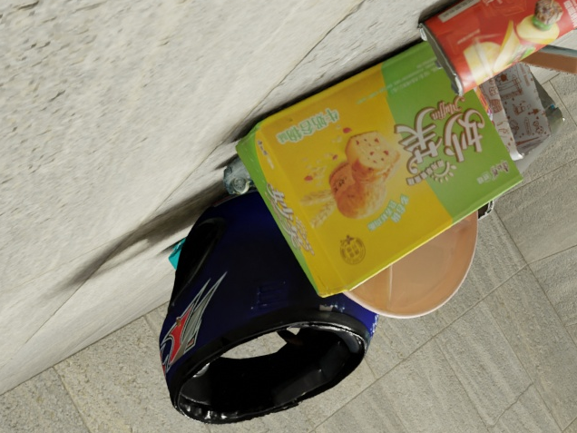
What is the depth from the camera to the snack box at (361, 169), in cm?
73.9
